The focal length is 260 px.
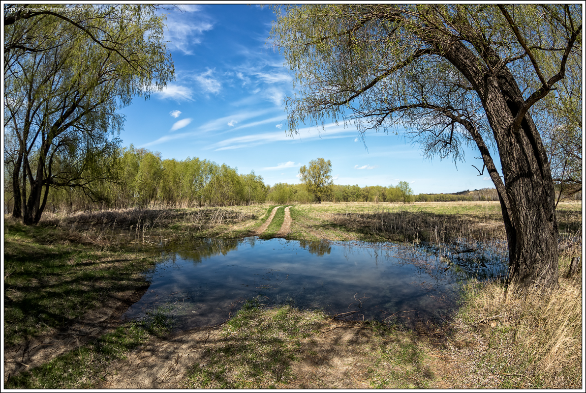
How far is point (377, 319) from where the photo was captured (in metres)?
4.76

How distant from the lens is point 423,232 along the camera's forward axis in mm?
13859

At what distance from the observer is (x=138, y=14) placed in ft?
18.8

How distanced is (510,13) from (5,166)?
1568cm

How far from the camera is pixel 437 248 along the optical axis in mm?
10922

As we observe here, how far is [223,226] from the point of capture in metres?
16.9

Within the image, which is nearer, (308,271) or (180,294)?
(180,294)

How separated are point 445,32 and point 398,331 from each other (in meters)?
4.92

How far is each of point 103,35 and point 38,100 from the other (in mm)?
3676

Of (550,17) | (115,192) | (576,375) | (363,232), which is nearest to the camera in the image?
(576,375)

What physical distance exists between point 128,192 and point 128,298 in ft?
92.7

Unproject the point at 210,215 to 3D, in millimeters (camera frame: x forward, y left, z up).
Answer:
(20656, 6538, -1546)

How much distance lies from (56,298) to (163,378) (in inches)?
140

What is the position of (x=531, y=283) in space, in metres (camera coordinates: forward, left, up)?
(4.48, -4.11, -1.51)

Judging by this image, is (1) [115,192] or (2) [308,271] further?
(1) [115,192]

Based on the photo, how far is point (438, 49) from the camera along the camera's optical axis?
191 inches

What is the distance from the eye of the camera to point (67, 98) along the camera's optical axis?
11.2 m

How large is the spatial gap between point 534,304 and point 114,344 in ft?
21.1

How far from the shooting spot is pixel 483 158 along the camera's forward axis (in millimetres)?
5316

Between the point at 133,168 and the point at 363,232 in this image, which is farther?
the point at 133,168

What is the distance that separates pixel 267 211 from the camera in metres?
29.5

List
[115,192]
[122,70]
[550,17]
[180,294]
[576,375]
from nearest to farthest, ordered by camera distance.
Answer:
[576,375] → [550,17] → [180,294] → [122,70] → [115,192]

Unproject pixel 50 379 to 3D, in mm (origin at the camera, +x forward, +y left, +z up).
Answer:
(3113, 2903, -2198)
